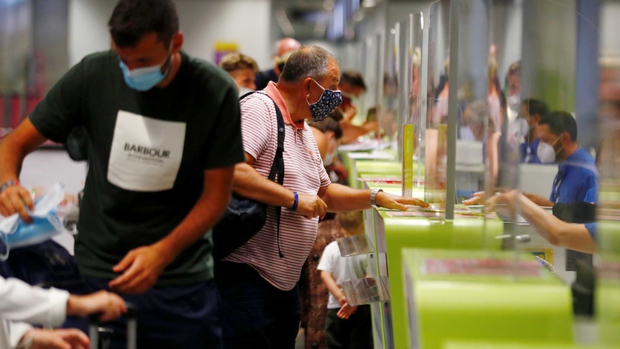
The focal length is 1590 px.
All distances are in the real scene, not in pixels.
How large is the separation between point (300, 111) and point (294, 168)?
0.26 m

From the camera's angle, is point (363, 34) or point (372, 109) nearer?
point (372, 109)

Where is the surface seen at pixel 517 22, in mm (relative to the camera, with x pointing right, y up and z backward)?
(597, 437, -4574)

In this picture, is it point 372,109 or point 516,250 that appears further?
point 372,109

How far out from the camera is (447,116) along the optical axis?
17.4ft

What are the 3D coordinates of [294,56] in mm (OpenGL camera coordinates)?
(-57, 437, -5891)

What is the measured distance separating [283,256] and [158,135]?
1.81 m

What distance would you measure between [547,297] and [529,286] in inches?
3.6

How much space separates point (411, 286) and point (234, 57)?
23.5 ft

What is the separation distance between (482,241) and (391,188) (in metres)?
1.95

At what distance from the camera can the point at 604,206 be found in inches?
137

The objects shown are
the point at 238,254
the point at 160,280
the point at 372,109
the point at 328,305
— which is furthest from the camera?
the point at 372,109

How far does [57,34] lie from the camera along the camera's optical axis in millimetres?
24562

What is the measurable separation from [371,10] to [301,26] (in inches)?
1318

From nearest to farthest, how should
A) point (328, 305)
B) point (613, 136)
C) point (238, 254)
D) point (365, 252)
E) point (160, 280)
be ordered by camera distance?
point (613, 136), point (160, 280), point (238, 254), point (365, 252), point (328, 305)

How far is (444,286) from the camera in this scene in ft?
12.2

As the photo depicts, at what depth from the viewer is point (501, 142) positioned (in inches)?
160

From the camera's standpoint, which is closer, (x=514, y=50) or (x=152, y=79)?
(x=152, y=79)

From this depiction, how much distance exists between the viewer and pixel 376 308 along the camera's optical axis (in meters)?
7.13

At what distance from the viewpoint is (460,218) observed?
525cm

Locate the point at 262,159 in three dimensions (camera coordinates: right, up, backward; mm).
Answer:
(-165, 52, -5473)

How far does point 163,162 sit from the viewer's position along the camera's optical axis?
385 centimetres

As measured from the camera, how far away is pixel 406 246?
5.00m
